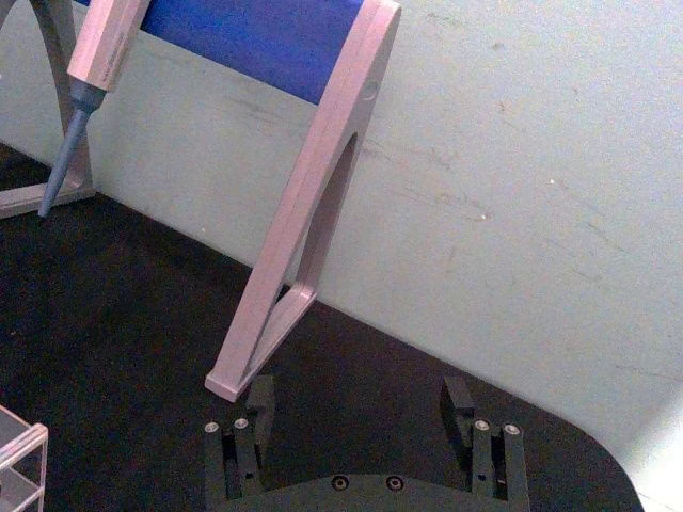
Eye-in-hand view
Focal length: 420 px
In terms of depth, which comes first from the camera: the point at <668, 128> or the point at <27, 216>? the point at <668, 128>
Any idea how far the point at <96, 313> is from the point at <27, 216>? 0.158 metres
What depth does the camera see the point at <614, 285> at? 0.372 metres
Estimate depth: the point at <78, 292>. 0.336 metres
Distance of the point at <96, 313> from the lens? 0.324 metres
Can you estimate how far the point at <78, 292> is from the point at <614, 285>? 0.457 metres
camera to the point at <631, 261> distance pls 0.362 metres
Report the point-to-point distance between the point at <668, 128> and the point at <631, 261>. 0.111 metres
